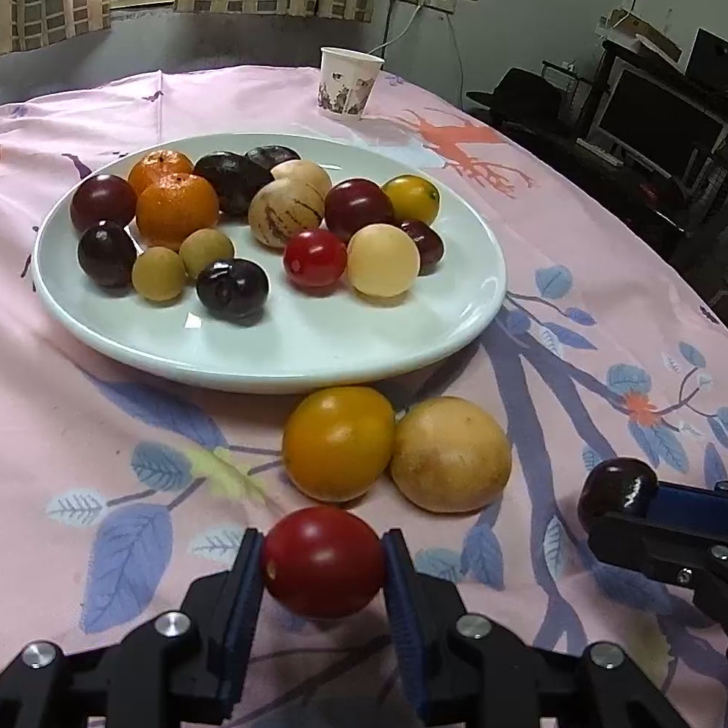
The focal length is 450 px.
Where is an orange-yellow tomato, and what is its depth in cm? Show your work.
Pixel: (340, 442)
Endpoints: (282, 444), (393, 444)
Apparent span = 393 - 282 = 111 px
Actual span: about 3.7 cm
Depth = focal length * actual span / apparent span = 450 * 3.7 / 111 = 15.0 cm
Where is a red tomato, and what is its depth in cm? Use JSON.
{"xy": [322, 562], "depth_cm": 10.3}
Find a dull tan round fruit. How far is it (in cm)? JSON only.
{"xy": [450, 453], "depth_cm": 14.7}
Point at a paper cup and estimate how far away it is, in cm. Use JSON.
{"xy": [351, 82], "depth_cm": 38.7}
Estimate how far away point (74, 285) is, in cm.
19.0
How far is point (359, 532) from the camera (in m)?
0.112
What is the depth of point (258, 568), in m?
0.105
